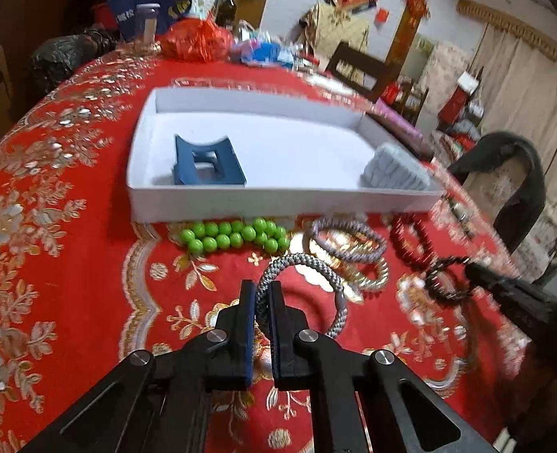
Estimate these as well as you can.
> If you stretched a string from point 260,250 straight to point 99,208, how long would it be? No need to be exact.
13 cm
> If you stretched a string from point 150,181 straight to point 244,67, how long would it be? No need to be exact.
54 cm
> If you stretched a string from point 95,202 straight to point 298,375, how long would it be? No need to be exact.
19 cm
